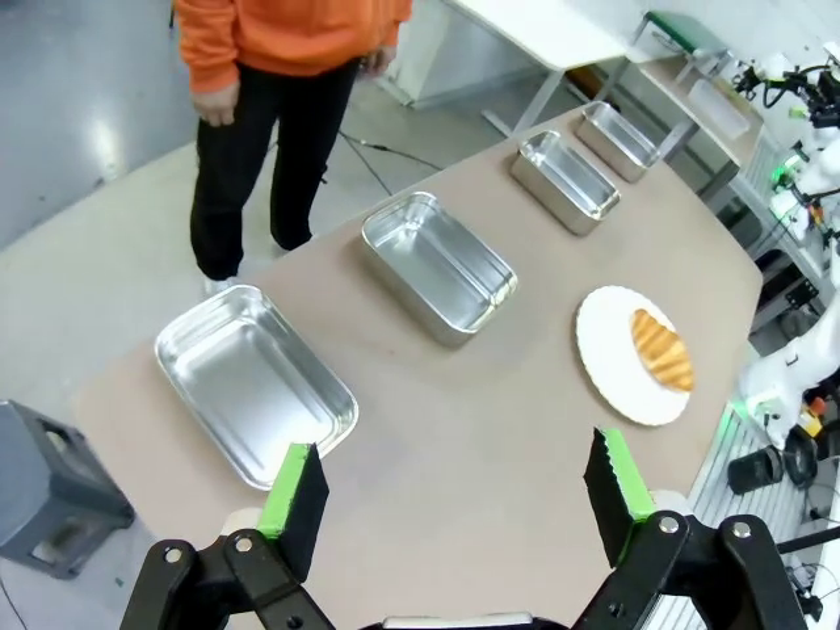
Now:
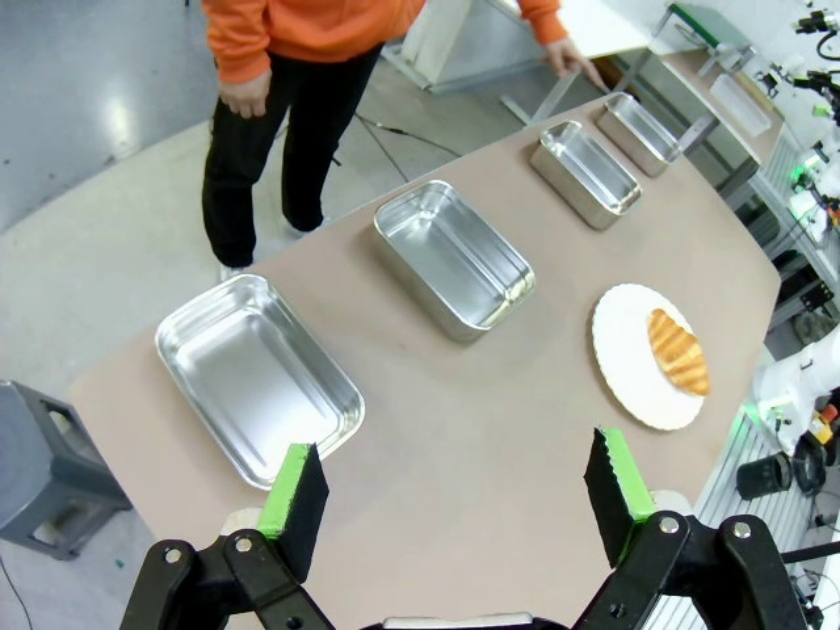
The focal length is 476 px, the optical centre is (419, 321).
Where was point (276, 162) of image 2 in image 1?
[265, 182]
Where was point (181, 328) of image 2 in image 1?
[179, 338]
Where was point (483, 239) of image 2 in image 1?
[467, 247]
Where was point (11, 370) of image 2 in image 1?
[8, 390]
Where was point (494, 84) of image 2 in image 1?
[475, 98]
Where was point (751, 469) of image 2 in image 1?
[742, 464]
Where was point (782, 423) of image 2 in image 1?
[771, 417]
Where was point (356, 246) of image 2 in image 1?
[345, 256]
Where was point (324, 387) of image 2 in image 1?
[318, 392]
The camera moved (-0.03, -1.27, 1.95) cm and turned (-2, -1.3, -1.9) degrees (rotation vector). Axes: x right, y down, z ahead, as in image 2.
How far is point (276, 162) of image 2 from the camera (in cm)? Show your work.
Match in image 1: (265, 182)
Lens distortion: too large to triangulate
Depth ≈ 163.5 cm
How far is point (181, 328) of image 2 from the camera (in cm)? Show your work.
Match in image 1: (179, 338)
Lens distortion: too large to triangulate
Depth ≈ 41.2 cm
